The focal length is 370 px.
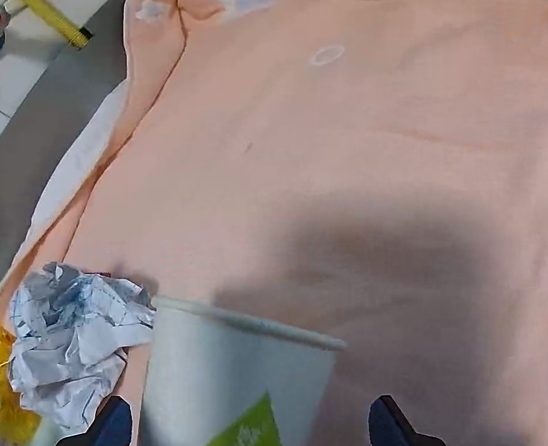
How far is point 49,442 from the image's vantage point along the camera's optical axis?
209 mm

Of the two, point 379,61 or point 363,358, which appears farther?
point 379,61

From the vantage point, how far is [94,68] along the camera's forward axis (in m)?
0.38

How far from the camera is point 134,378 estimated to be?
191 mm

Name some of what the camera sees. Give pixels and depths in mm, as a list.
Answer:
- paper cup (229, 436): 85 mm

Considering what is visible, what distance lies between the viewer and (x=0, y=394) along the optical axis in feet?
0.73

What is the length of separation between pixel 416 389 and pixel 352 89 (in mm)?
167

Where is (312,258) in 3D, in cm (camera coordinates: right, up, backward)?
(1.7, -1.6, -16.6)

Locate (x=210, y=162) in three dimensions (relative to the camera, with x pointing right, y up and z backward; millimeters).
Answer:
(-43, 42, -249)

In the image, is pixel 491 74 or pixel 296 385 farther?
pixel 491 74

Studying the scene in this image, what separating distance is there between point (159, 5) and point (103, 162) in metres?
0.22

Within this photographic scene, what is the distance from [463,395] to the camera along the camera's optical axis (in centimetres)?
10.4

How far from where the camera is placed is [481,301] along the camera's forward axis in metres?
0.12

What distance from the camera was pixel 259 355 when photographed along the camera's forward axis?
9.1cm

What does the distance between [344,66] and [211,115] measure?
0.363 ft

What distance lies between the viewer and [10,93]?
12.81 inches

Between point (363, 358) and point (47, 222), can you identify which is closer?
point (363, 358)

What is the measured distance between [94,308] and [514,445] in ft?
0.66
